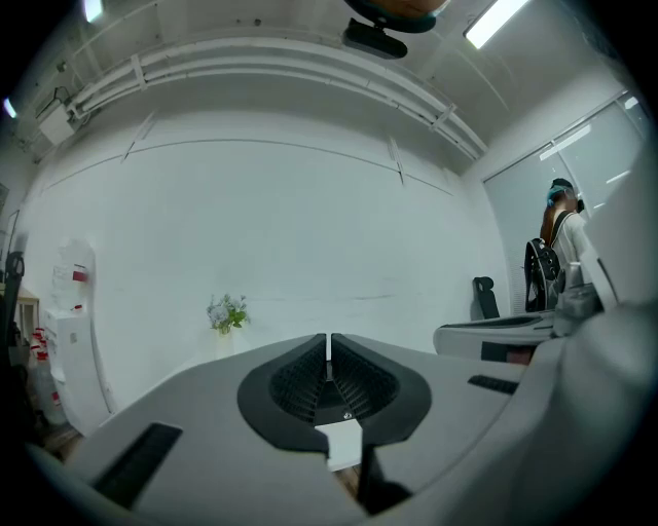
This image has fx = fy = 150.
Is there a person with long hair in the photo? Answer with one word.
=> Yes
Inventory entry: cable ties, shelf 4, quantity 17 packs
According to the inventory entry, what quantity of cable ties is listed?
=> 17 packs
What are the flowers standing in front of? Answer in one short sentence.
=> The flowers are in front of a white wall.
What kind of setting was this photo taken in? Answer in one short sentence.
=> It was taken indoors, in a room with pale walls and bright ceiling lights.
Compute the depth of the white wall at 308,226 in camera coordinates. In centimetres, please. Tell me briefly.
=> Depth: 81.4 cm.
